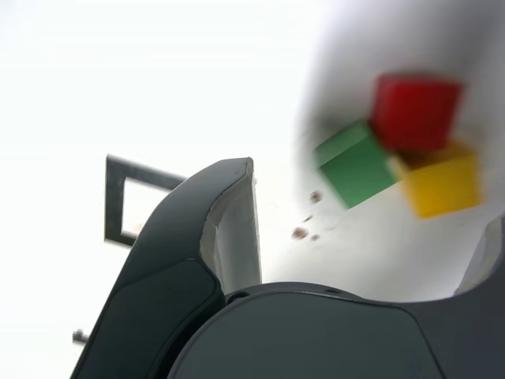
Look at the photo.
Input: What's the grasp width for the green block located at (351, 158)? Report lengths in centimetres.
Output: 4.0
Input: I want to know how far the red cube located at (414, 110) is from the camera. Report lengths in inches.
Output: 7.5
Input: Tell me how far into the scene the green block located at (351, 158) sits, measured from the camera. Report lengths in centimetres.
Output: 20.3
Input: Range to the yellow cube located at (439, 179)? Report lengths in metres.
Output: 0.206
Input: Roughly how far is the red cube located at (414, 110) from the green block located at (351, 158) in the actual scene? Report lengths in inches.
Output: 1.9
